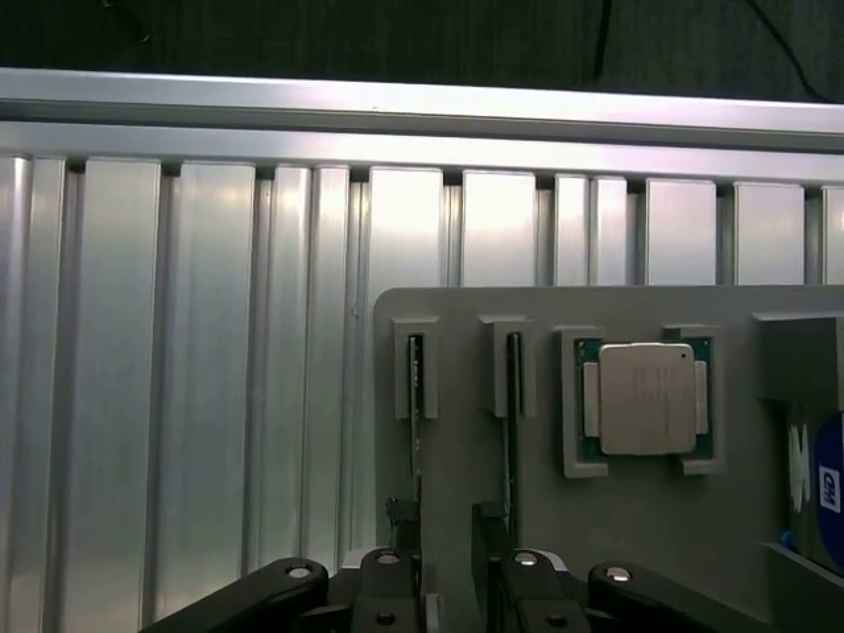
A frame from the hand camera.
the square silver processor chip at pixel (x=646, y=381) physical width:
3.7 centimetres
